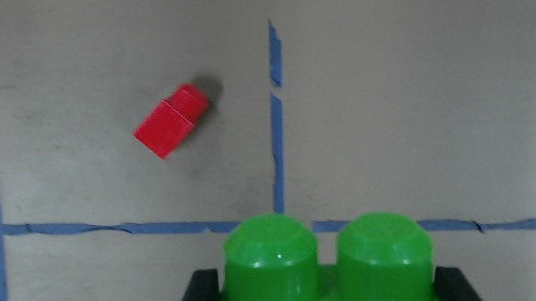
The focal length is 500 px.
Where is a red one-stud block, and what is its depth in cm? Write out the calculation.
Position in the image: (170, 122)
Edge pixels: (148, 147), (200, 90)
Size in pixels = sqrt((200 - 148)**2 + (147 - 90)**2) = 77 px
Real size ~ 6.0 cm
Distance from the camera = focal length * real size / size in pixels = 500 * 6.0 / 77 = 39.0 cm
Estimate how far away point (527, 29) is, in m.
0.414
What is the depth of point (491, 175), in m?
0.429
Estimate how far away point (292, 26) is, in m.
0.406
